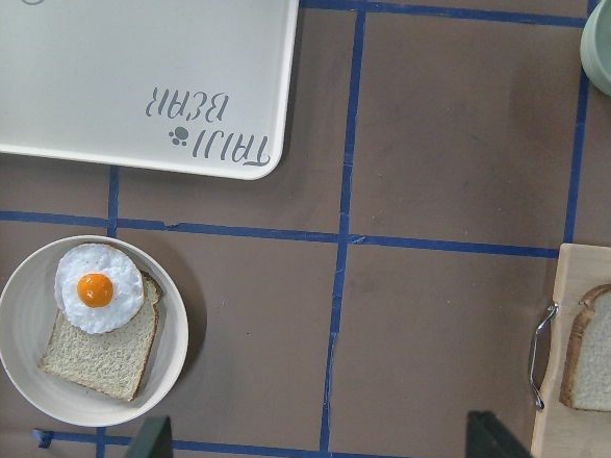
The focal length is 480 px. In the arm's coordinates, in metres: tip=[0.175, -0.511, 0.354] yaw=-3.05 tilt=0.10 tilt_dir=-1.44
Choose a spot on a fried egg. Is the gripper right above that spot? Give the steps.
Fried egg: at (98, 288)
Going straight down, the gripper lands at: (294, 300)
Gap right in the picture ≈ -0.195 m
Gap up in the picture ≈ 0.019 m
Picture right, in the arm's axes = (cos(yaw), sin(yaw)) = (cos(-3.05), sin(-3.05)) = (-0.996, -0.091)
Picture up, in the arm's axes = (-sin(yaw), cos(yaw)) = (0.091, -0.996)
Move = gap right · picture right + gap up · picture up = -0.195 · (-0.996, -0.091) + 0.019 · (0.091, -0.996) = (0.196, -0.001) m
Target = tip + move = (0.175, -0.511) + (0.196, -0.001) = (0.371, -0.512) m
Distance to move = √(0.196² + (-0.001)²) = 0.196 m
Lined up (within 0.02 m)? 0.196 ≥ 0.02, so no
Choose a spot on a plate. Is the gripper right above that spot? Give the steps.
Plate: at (26, 306)
Going straight down, the gripper lands at: (294, 300)
Gap right in the picture ≈ -0.282 m
Gap up in the picture ≈ 0.000 m
Picture right, in the arm's axes = (cos(yaw), sin(yaw)) = (cos(-3.05), sin(-3.05)) = (-0.996, -0.091)
Picture up, in the arm's axes = (-sin(yaw), cos(yaw)) = (0.091, -0.996)
Move = gap right · picture right + gap up · picture up = -0.282 · (-0.996, -0.091) + 0.000 · (0.091, -0.996) = (0.281, 0.026) m
Target = tip + move = (0.175, -0.511) + (0.281, 0.026) = (0.456, -0.485) m
Distance to move = √(0.281² + 0.026²) = 0.282 m
Lined up (within 0.02 m)? 0.282 ≥ 0.02, so no
